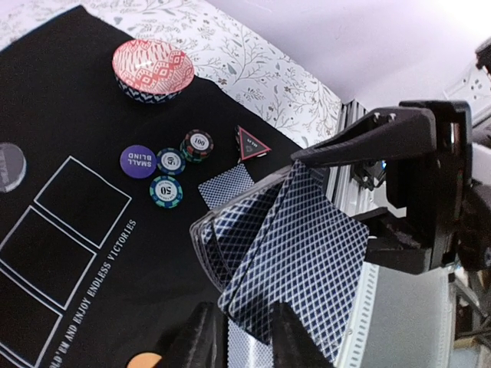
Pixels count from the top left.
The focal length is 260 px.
Q: I want to know the distance between the gripper fingertips and the red patterned bowl at (152,70).
A: 378 mm
Q: I want to know the distance between the gripper fingertips and the purple disc at (136,160).
A: 260 mm
